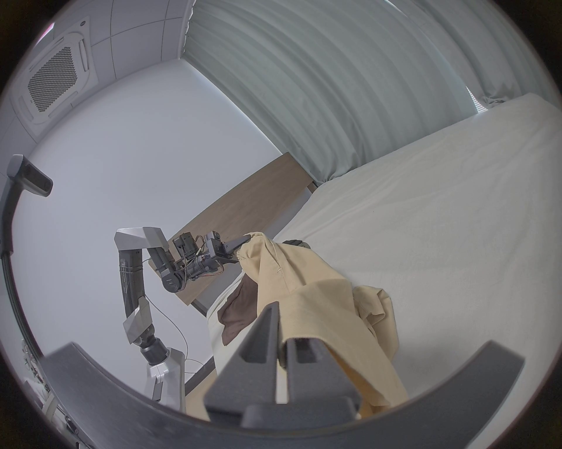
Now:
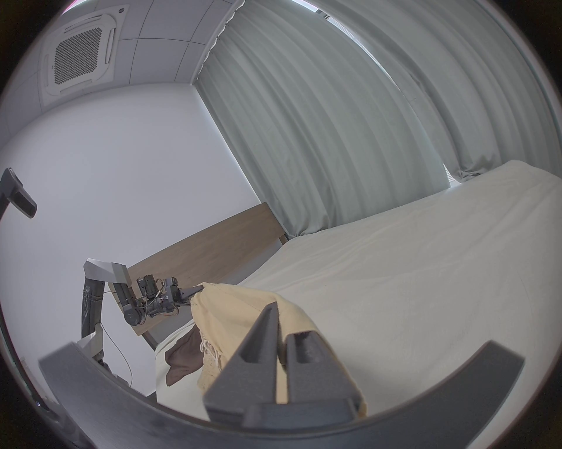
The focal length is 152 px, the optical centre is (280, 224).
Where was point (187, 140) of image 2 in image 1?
[192, 109]
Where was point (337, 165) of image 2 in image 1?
[358, 98]
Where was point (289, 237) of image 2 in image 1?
[317, 183]
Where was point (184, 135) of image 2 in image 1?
[189, 105]
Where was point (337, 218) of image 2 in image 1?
[366, 155]
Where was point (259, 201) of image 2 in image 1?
[280, 152]
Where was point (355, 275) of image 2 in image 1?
[402, 197]
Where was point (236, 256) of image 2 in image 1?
[269, 209]
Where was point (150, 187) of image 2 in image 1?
[169, 162]
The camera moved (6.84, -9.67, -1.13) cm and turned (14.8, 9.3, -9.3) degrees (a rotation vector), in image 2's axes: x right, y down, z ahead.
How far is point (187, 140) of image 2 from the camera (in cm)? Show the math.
Same point in image 1: (192, 109)
Lens distortion: too large to triangulate
Estimated depth ≈ 125.4 cm
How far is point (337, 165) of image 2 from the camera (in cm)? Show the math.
Same point in image 1: (358, 98)
Lens distortion: too large to triangulate
Estimated depth ≈ 101.6 cm
